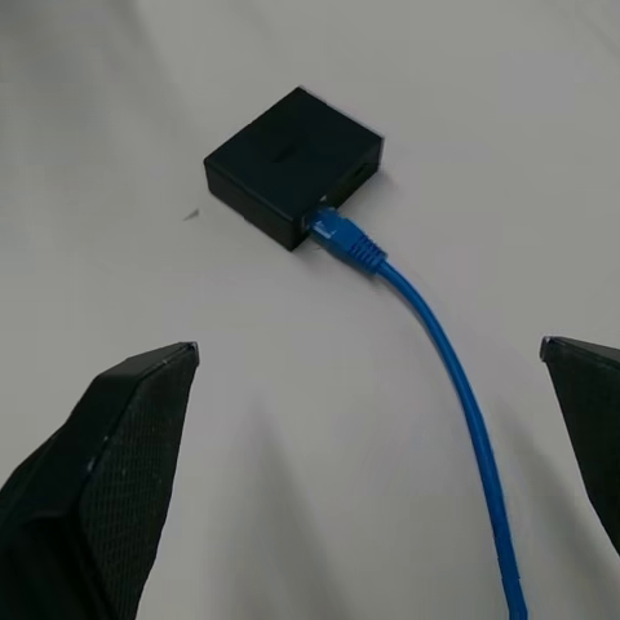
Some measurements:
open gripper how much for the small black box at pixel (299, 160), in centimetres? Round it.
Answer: 5 cm
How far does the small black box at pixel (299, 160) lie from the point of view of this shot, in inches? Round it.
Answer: 7 in
